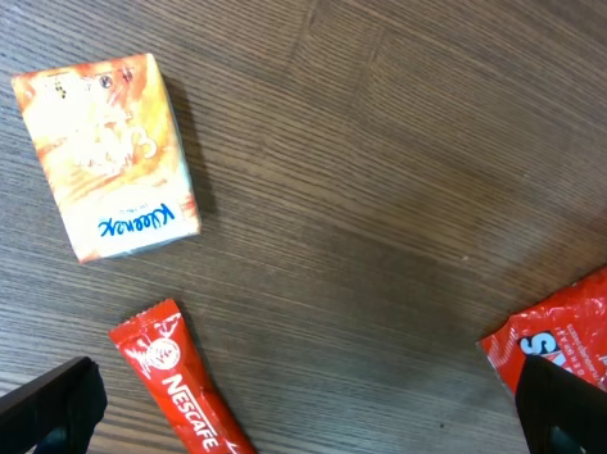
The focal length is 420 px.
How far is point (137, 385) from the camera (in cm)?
20.7
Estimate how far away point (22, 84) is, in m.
0.15
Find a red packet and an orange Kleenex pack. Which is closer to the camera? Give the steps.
Red packet: at (150, 339), depth: about 19.5 cm
Orange Kleenex pack: at (99, 119), depth: about 15.9 cm
Depths: 15.9 < 19.5
Closer: orange Kleenex pack
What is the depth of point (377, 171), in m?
0.22
